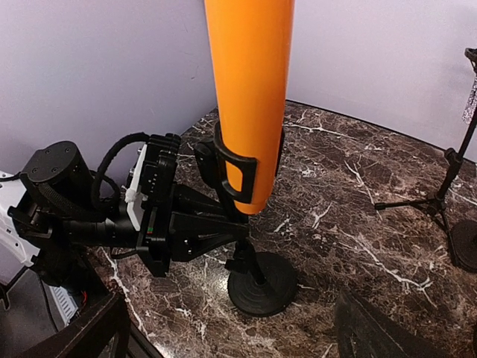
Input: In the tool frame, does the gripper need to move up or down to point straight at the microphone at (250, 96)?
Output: up
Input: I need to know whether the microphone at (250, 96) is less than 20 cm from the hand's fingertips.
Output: yes
